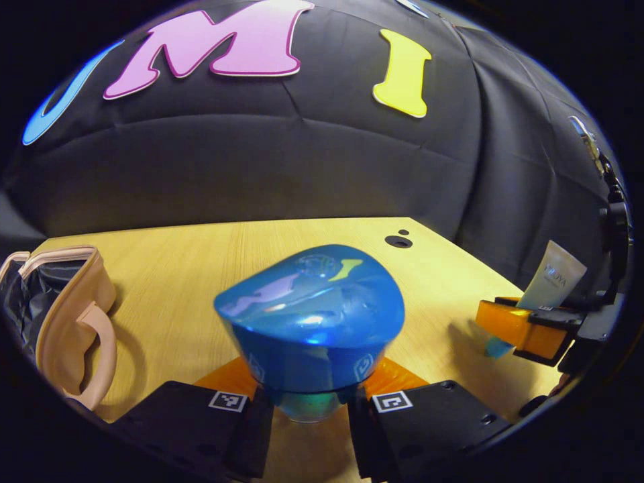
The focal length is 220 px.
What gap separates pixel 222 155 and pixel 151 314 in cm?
28.8

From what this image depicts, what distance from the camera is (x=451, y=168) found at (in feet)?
1.65

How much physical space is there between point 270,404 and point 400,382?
0.206 feet

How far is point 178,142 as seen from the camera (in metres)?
0.25

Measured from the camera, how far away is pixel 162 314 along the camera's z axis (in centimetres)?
17.9

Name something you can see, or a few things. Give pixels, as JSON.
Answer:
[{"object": "blue bottle", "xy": [312, 322]}]

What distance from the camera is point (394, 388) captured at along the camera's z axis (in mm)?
73

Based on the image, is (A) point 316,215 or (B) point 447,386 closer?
(B) point 447,386

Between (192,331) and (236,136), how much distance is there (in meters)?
0.32

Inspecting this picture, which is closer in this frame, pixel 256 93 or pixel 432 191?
pixel 256 93

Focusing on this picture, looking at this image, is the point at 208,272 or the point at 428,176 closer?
the point at 208,272

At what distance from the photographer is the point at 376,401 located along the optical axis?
0.06 m

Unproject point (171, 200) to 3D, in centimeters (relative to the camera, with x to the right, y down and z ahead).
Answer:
(-26.8, -8.6, 30.9)

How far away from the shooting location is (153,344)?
0.14 m

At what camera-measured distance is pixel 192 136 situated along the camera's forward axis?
25.9cm

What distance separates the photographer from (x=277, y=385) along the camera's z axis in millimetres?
73

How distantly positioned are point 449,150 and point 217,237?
61.2 cm

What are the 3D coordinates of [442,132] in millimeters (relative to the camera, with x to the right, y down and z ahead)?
(314, -320, 423)
